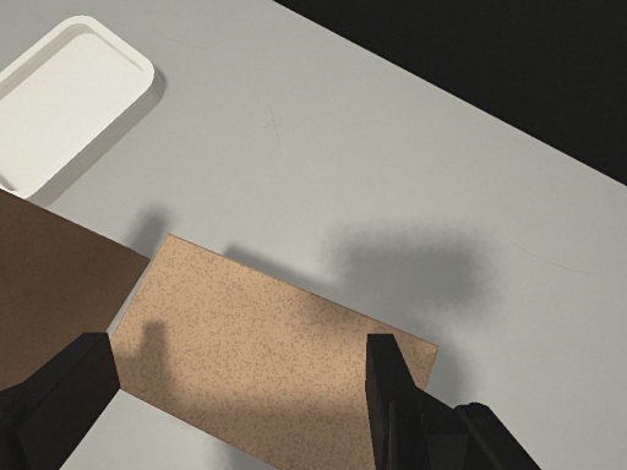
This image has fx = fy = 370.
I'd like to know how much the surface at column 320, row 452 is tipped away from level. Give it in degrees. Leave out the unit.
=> 0
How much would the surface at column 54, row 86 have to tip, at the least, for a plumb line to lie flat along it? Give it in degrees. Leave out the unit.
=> 90
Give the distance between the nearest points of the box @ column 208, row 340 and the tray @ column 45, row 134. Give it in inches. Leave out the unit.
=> 4.3
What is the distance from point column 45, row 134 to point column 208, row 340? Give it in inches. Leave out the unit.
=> 7.9
